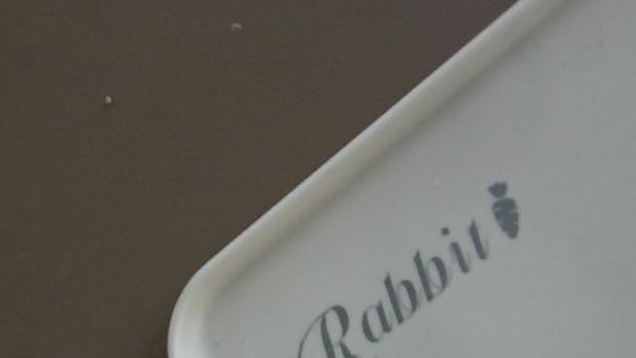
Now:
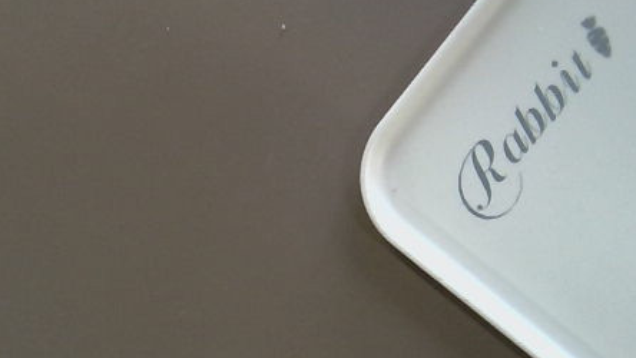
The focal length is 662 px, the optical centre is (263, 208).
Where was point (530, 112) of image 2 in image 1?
[403, 284]
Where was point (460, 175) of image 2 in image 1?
[302, 342]
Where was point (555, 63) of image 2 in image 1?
[445, 231]
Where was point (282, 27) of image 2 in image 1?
[110, 101]
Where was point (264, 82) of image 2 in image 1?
[75, 167]
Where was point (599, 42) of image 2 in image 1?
[506, 217]
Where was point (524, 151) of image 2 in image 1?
[387, 330]
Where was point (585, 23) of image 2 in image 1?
[493, 189]
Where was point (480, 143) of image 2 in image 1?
[334, 309]
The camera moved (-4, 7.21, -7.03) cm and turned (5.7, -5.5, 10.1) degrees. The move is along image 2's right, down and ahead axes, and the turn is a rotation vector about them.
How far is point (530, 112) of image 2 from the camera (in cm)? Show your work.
Same point in image 1: (403, 284)
Lens distortion: small
Without the rotation = (403, 284) rotated by (-5.7, 5.5, -10.1) degrees = (491, 322)
Shift in y = 322 - 112 = 210 px
Pixels from centre = 322 - 208 = 114 px
Depth = (focal length * move down - pixels from centre * move ahead) / shift = (662 * 7.21 - 114 * (-7.03)) / 210 = (4773.02 - (-801.42)) / 210 = 5574.44 / 210 = 26.5 cm
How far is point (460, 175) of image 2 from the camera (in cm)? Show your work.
Same point in image 1: (302, 342)
Lens distortion: small
Without the rotation = (302, 342) rotated by (-5.7, 5.5, -10.1) degrees = (398, 399)
Shift in y = 399 - 175 = 224 px
Pixels from centre = 399 - 208 = 191 px
Depth = (focal length * move down - pixels from centre * move ahead) / shift = (662 * 7.21 - 191 * (-7.03)) / 224 = (4773.02 - (-1342.73)) / 224 = 6115.75 / 224 = 27.3 cm
